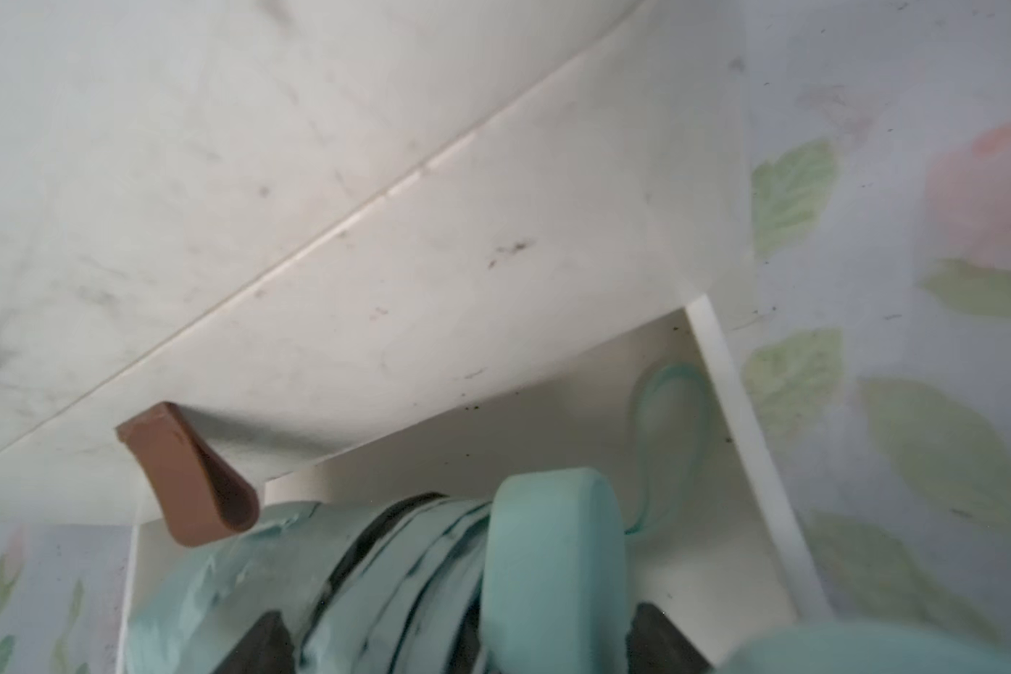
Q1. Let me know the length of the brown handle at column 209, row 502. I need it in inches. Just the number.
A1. 1.3

